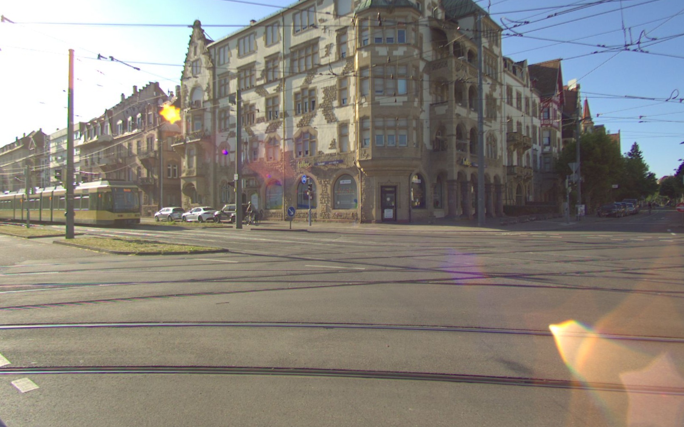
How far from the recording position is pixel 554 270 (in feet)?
29.6

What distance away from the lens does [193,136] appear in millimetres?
44329

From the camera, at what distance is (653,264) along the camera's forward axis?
9.91 metres

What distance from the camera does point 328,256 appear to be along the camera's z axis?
446 inches

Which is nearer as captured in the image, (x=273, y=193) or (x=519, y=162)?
(x=273, y=193)

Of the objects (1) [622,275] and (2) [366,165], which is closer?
(1) [622,275]

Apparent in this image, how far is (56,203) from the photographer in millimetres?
34851

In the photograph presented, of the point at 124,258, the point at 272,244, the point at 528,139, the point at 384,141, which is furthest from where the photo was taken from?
the point at 528,139

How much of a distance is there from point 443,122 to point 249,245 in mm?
25953

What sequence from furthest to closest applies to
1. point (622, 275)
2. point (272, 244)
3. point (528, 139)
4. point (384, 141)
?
point (528, 139)
point (384, 141)
point (272, 244)
point (622, 275)

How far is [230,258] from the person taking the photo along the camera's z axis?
36.1 ft

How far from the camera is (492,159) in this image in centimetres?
3943

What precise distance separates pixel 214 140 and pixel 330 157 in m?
16.5

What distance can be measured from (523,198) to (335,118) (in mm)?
31043

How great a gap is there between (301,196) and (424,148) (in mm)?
11197

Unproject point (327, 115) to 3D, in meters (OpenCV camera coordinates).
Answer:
(-1.20, -7.68, 34.07)

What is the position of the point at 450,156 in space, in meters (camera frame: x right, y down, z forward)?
(8.39, -4.32, 33.45)

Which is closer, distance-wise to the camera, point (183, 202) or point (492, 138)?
point (492, 138)

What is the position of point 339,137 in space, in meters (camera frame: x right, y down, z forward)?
(-0.18, -5.82, 33.43)

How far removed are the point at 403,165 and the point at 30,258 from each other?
948 inches

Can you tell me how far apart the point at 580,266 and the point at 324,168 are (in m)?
26.0

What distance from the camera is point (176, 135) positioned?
53.8 metres

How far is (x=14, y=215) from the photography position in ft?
145
